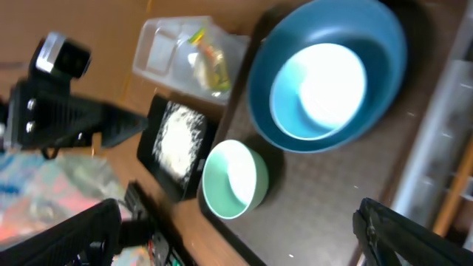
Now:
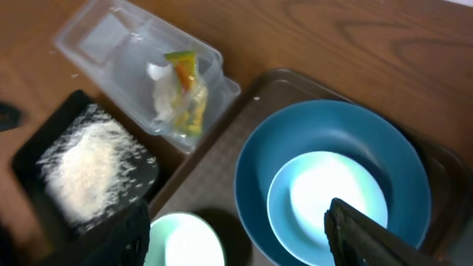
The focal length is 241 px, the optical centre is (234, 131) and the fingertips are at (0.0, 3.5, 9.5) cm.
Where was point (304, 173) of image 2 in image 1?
[306, 72]
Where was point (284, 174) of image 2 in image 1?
[285, 81]
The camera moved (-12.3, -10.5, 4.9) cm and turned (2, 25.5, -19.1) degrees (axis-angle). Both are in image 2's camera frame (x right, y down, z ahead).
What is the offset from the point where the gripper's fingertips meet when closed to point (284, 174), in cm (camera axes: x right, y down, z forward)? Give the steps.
In image 1: (285, 81)
Lens distortion: small
Corrected for the turn = (285, 81) rotated by (-2, -25.5, 19.1) degrees = (190, 91)
Shift in x = 190 - 284 = -94 px
Pixels from centre = 190 - 234 = -44 px
Depth = (focal length * move right - pixels from centre * move ahead) / shift = (241 * (-12.3) - (-44) * 4.9) / (-94) = (-2964.3 - (-215.6)) / (-94) = -2748.7 / (-94) = 29.2 cm
Right of the camera = (x - centre x) * depth / focal length = (284 - 234) * 29.2 / 241 = 6.1 cm
Down from the camera = (y - centre y) * depth / focal length = (174 - 131) * 29.2 / 241 = 5.2 cm
From the fingertips = (right, down, depth) - fingertips = (6.1, 5.2, 29.2) - (0.0, 3.5, 9.5) = (6.1, 1.7, 19.7) cm
Between the fingers? no
